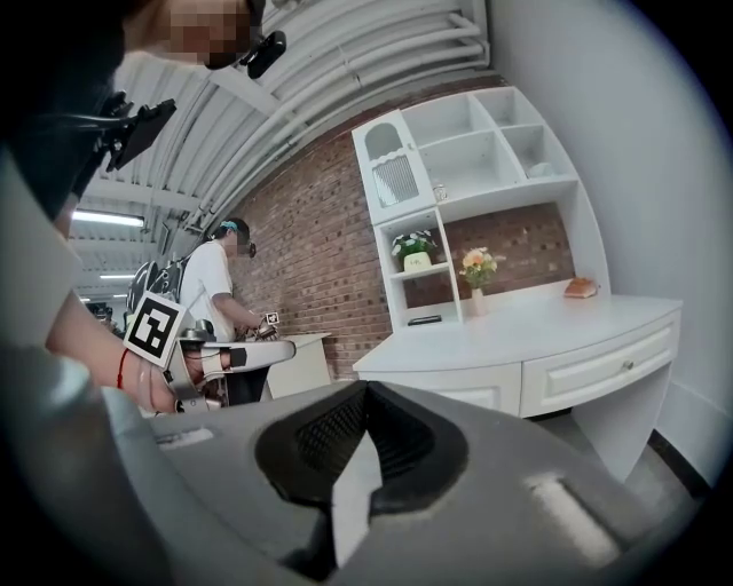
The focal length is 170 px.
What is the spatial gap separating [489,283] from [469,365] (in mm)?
721

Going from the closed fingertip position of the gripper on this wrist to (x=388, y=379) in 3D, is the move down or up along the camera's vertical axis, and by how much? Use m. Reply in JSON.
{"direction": "down", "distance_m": 0.159}

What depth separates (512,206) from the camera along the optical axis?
27.25 inches

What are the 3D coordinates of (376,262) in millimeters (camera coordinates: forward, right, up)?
(1110, 51, 199)

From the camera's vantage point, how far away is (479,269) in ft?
2.030

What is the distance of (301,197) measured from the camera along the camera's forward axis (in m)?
1.361

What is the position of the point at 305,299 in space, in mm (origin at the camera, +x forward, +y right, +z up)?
(1364, -515, -49)

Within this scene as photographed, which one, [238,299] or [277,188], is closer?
[277,188]

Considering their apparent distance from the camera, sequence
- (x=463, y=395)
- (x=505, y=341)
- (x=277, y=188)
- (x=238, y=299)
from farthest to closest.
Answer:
(x=238, y=299)
(x=277, y=188)
(x=505, y=341)
(x=463, y=395)

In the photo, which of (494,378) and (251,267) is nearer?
(494,378)

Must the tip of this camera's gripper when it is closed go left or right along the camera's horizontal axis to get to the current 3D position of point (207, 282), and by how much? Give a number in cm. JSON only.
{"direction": "left", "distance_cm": 73.0}

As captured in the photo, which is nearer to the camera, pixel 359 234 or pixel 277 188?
pixel 359 234

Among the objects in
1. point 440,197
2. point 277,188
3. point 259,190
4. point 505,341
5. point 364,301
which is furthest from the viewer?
point 259,190

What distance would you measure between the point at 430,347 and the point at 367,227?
90.7cm

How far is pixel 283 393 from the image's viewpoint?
2.617ft

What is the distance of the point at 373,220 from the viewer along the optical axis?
761mm

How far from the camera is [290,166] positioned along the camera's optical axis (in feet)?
4.729

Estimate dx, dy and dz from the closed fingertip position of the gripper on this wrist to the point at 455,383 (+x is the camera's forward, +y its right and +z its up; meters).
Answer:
(0.225, 0.197, -0.146)

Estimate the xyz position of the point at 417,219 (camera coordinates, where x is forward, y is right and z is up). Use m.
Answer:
(0.727, 0.220, 0.333)

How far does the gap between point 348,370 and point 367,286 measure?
24.92 inches

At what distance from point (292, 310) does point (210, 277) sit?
836 millimetres

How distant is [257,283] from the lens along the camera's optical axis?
5.417ft

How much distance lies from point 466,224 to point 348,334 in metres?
1.034

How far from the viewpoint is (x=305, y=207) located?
1344 mm

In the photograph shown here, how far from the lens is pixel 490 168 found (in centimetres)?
71.6

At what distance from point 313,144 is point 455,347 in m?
1.969

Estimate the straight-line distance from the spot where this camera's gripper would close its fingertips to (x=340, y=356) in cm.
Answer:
122.5
